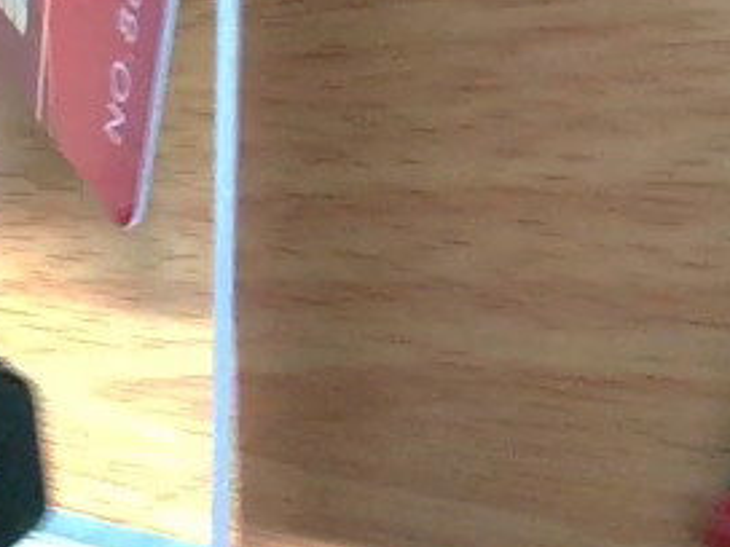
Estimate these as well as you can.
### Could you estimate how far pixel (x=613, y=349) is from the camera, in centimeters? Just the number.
9.3

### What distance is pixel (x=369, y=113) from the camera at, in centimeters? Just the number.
9.4

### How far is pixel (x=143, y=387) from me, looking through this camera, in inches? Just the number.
4.7

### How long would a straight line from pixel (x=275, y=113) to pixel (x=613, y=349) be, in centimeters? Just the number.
3.6

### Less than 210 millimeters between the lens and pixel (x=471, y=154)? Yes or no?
yes

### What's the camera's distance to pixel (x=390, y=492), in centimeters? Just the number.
10.9

